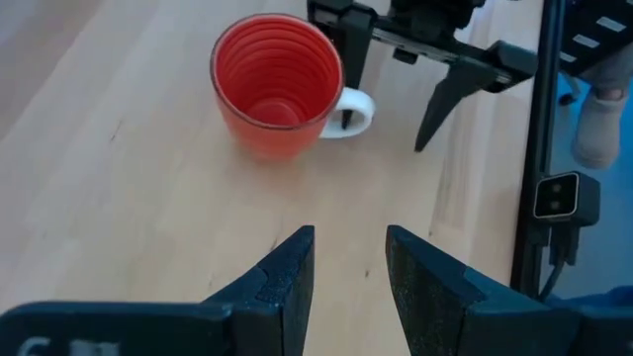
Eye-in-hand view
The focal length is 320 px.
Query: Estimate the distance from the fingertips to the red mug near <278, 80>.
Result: Approx. 7.7 inches.
